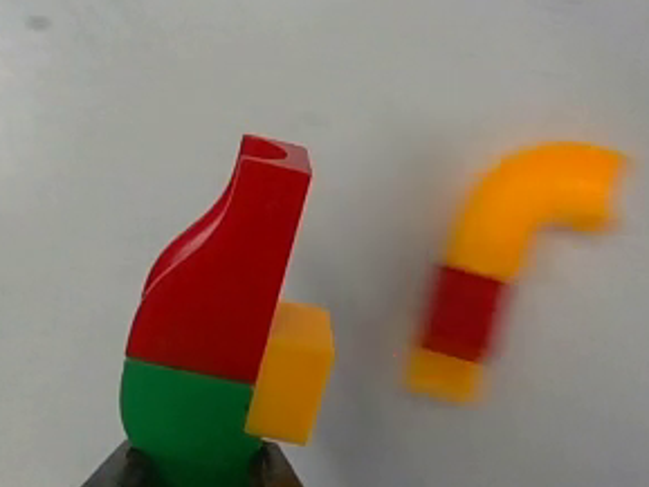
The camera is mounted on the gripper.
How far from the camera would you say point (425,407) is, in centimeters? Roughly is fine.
Looks like 21 centimeters.
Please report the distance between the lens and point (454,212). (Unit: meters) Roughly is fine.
Around 0.20 meters.
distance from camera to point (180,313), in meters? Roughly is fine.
Around 0.12 meters.
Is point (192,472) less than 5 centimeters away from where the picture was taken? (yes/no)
No.
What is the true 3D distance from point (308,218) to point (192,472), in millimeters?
Somewhere around 84 millimeters.
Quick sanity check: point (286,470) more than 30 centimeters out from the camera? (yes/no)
No.
